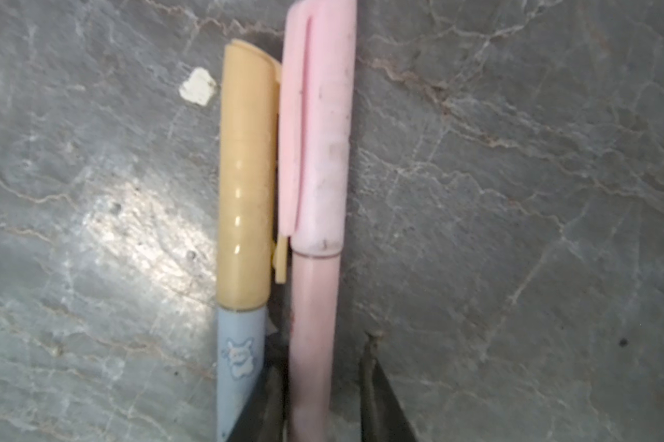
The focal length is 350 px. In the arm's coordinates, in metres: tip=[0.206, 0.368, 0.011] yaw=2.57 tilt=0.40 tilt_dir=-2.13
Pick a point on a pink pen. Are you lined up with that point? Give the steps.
Pink pen: at (313, 312)
Going straight down, the gripper lands at: (314, 380)
Error right in the picture: about 0.000 m
Error up in the picture: about 0.021 m
Picture right, in the arm's axes = (cos(yaw), sin(yaw)) = (cos(2.57), sin(2.57)) = (-0.841, 0.541)
Picture up, in the arm's axes = (-sin(yaw), cos(yaw)) = (-0.541, -0.841)
Move = error right * picture right + error up * picture up = 0.000 * (-0.841, 0.541) + 0.021 * (-0.541, -0.841) = (-0.011, -0.018) m
Target = tip + move = (0.206, 0.368) + (-0.011, -0.018) = (0.195, 0.350) m
Distance to move = sqrt((-0.011)^2 + (-0.018)^2) = 0.021 m
Lined up (within 0.02 m)? 0.021 >= 0.02, so no
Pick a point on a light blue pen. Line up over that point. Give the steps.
Light blue pen: at (240, 366)
Going straight down, the gripper lands at: (314, 380)
Error right in the picture: about -0.018 m
Error up in the picture: about 0.008 m
Picture right, in the arm's axes = (cos(yaw), sin(yaw)) = (cos(2.57), sin(2.57)) = (-0.841, 0.541)
Picture up, in the arm's axes = (-sin(yaw), cos(yaw)) = (-0.541, -0.841)
Move = error right * picture right + error up * picture up = -0.018 * (-0.841, 0.541) + 0.008 * (-0.541, -0.841) = (0.011, -0.016) m
Target = tip + move = (0.206, 0.368) + (0.011, -0.016) = (0.217, 0.352) m
Distance to move = sqrt(0.011^2 + (-0.016)^2) = 0.019 m
Lined up before the move (within 0.02 m)? 0.019 < 0.02, so yes
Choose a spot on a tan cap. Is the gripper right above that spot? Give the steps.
Tan cap: at (248, 182)
Going straight down, the gripper lands at: (314, 380)
Error right in the picture: about -0.015 m
Error up in the picture: about 0.051 m
Picture right, in the arm's axes = (cos(yaw), sin(yaw)) = (cos(2.57), sin(2.57)) = (-0.841, 0.541)
Picture up, in the arm's axes = (-sin(yaw), cos(yaw)) = (-0.541, -0.841)
Move = error right * picture right + error up * picture up = -0.015 * (-0.841, 0.541) + 0.051 * (-0.541, -0.841) = (-0.015, -0.051) m
Target = tip + move = (0.206, 0.368) + (-0.015, -0.051) = (0.191, 0.317) m
Distance to move = sqrt((-0.015)^2 + (-0.051)^2) = 0.053 m
Lined up (within 0.02 m)? 0.053 >= 0.02, so no
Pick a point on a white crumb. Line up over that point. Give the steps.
White crumb: at (197, 86)
Going straight down, the gripper lands at: (314, 380)
Error right in the picture: about -0.030 m
Error up in the picture: about 0.073 m
Picture right, in the arm's axes = (cos(yaw), sin(yaw)) = (cos(2.57), sin(2.57)) = (-0.841, 0.541)
Picture up, in the arm's axes = (-sin(yaw), cos(yaw)) = (-0.541, -0.841)
Move = error right * picture right + error up * picture up = -0.030 * (-0.841, 0.541) + 0.073 * (-0.541, -0.841) = (-0.014, -0.078) m
Target = tip + move = (0.206, 0.368) + (-0.014, -0.078) = (0.192, 0.290) m
Distance to move = sqrt((-0.014)^2 + (-0.078)^2) = 0.079 m
Lined up before the move (within 0.02 m)? 0.079 >= 0.02, so no
